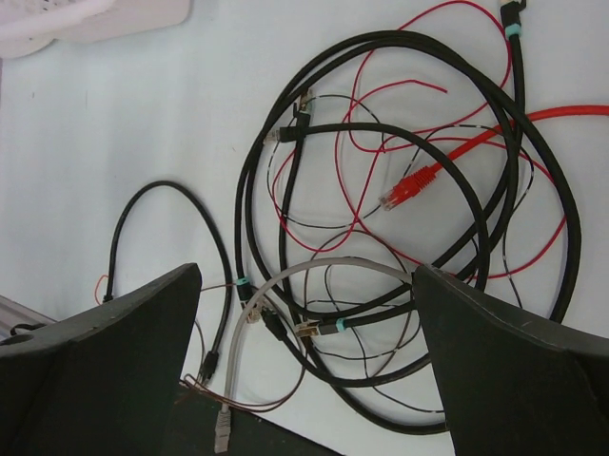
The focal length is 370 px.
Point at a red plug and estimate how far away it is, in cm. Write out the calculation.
Pixel: (411, 185)
Edge pixels: (383, 208), (432, 168)
Apparent size = √((432 - 383)² + (208 - 168)²) = 63 px
Real size ≈ 4.5 cm
Distance from the camera = focal length · real size / apparent size = 370 · 4.5 / 63 = 26.4 cm
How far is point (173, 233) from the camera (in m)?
0.411
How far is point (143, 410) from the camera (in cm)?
9.9
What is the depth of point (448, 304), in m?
0.112
